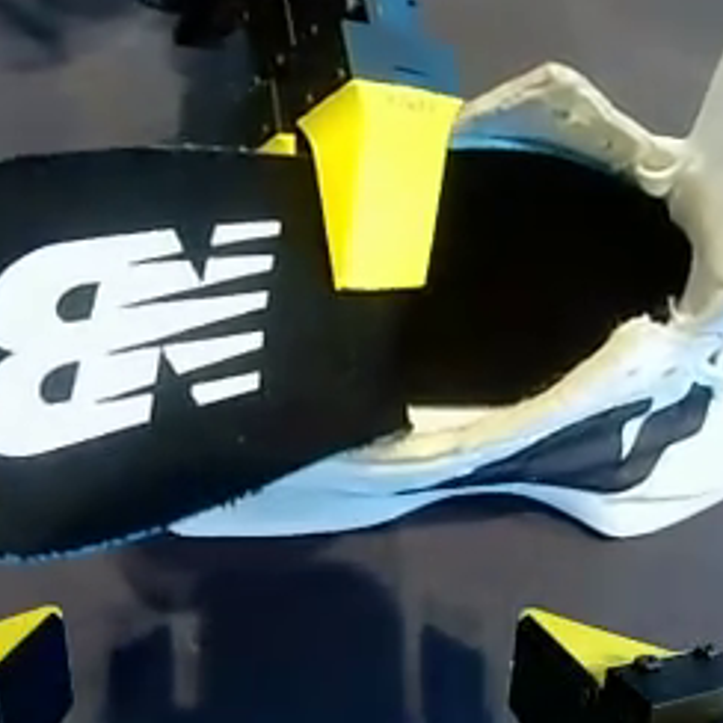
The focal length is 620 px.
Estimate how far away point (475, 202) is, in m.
0.123
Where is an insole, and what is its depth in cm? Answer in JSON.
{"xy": [78, 348], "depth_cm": 8.5}
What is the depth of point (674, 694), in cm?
6.2
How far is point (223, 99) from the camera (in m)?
0.261
